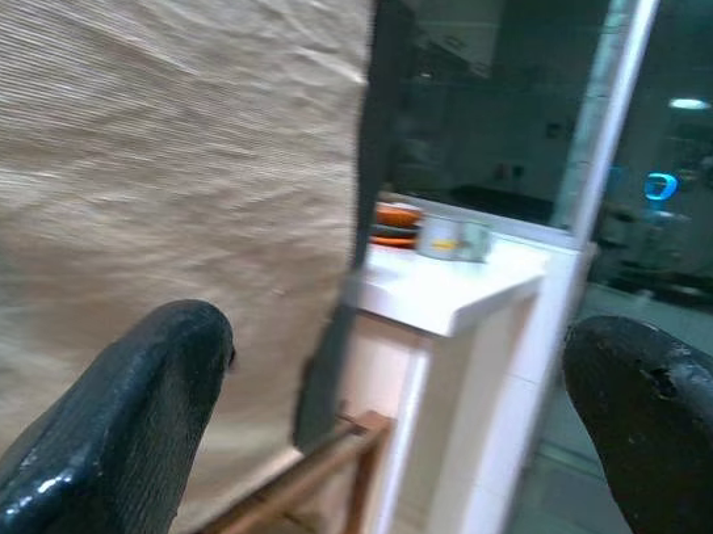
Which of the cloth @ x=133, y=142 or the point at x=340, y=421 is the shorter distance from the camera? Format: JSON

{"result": "cloth @ x=133, y=142"}

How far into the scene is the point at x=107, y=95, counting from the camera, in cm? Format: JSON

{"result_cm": 24.6}

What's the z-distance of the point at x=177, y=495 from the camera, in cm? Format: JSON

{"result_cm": 8.2}

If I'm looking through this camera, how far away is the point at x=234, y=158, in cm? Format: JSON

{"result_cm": 32.0}

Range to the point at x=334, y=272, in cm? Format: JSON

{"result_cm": 43.9}

